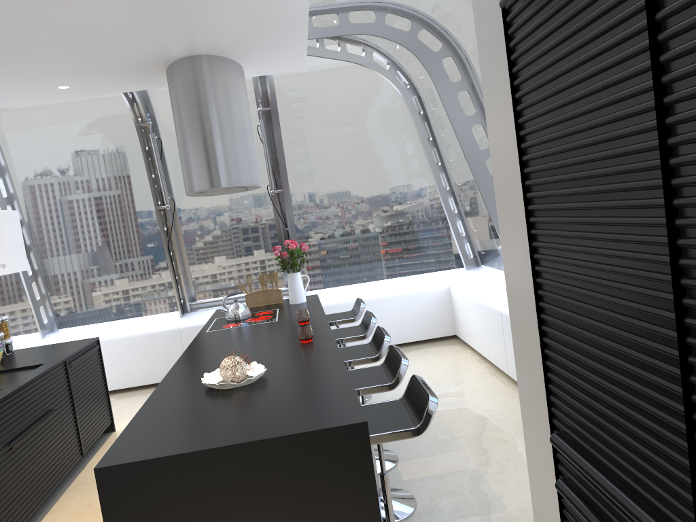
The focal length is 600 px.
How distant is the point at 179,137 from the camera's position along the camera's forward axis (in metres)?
4.57

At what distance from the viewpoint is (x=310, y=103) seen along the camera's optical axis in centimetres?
647

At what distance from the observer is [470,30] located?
4477 mm

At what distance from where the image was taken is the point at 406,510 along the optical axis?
322cm

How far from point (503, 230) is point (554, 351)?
1.34 feet

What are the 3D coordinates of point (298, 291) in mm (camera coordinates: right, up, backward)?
(-453, -278, -5545)

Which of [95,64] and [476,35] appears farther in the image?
[95,64]

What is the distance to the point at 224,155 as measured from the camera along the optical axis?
14.6 feet

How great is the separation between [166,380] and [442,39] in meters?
3.40

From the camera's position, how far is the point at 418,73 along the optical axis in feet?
20.1

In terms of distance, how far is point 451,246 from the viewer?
7.30 meters

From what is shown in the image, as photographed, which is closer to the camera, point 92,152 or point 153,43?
point 153,43

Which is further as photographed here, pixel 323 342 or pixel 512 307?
pixel 323 342

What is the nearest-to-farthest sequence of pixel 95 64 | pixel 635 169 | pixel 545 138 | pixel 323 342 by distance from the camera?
pixel 635 169
pixel 545 138
pixel 323 342
pixel 95 64

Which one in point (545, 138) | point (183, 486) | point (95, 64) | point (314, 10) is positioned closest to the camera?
point (545, 138)

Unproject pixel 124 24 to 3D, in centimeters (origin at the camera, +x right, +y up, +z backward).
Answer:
(-131, 138, -352)

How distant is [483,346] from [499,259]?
3.68 feet

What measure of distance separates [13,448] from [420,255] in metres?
4.84

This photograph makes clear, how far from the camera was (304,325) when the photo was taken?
12.7 feet

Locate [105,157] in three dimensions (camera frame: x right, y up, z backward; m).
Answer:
(-2.58, 1.10, -6.41)

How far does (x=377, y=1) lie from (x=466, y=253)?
3355 mm

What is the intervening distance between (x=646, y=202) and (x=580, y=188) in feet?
0.76

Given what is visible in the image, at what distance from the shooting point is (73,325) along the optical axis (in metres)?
7.01
